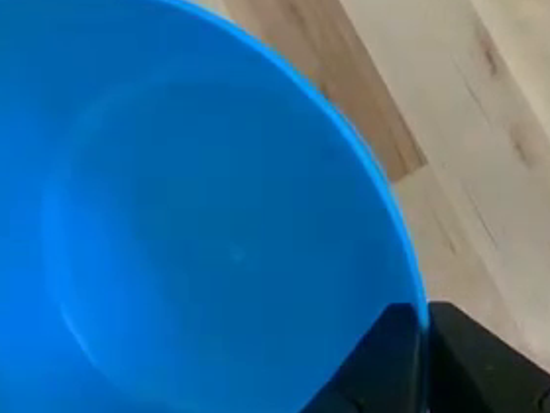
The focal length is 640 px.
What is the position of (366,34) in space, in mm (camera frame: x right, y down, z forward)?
(37, -69, 255)

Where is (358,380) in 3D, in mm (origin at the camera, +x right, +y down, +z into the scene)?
(10, 20, 73)

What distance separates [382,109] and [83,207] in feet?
0.461

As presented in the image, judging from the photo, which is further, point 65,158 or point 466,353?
point 65,158

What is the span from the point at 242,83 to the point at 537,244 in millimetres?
152

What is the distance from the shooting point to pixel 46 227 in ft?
0.494

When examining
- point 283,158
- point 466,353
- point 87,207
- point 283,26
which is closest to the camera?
point 466,353

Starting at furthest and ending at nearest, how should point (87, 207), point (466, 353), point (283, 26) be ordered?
1. point (283, 26)
2. point (87, 207)
3. point (466, 353)

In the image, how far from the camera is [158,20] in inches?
4.43

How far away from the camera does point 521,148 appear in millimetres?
231

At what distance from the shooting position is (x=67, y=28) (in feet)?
0.398

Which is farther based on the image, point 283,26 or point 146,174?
point 283,26

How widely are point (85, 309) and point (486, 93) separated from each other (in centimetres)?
16.4

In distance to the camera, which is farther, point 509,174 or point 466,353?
point 509,174

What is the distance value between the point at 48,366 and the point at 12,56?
6.8 centimetres

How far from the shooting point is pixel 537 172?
0.749ft

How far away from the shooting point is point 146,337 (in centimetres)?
14.9

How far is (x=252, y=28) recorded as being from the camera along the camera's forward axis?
277 mm

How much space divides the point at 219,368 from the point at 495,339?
2.97 inches

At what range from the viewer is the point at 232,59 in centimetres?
12.2

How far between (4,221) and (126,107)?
3.8cm

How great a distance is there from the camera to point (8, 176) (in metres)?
0.144

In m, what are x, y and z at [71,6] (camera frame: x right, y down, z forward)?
(-0.034, -0.034, 0.116)
